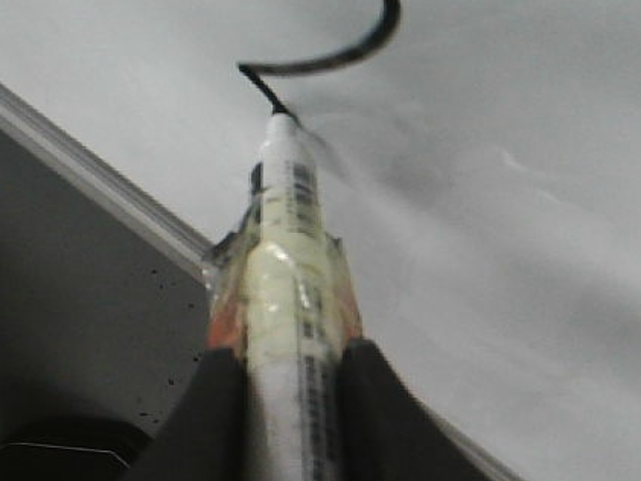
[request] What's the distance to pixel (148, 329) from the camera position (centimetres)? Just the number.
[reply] 108.7
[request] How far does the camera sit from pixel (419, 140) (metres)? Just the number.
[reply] 0.157
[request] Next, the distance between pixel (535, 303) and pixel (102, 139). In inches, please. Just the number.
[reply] 5.5
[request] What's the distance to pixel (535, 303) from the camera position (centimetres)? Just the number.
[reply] 16.7
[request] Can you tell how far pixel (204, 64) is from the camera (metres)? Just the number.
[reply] 0.180
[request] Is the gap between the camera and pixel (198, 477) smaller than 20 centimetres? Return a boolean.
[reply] true
